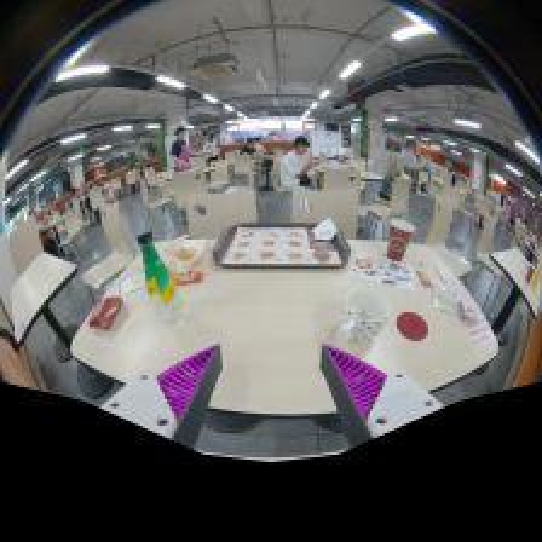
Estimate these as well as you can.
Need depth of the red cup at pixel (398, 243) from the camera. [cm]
Roughly 57.9 cm
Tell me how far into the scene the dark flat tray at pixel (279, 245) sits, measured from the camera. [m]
Roughly 0.695 m
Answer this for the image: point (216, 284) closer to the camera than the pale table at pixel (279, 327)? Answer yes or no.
No
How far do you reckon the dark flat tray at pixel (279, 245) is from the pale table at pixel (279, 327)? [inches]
Roughly 13.3 in
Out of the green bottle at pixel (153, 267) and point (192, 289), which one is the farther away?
Point (192, 289)
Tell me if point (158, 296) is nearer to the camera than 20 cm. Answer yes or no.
No
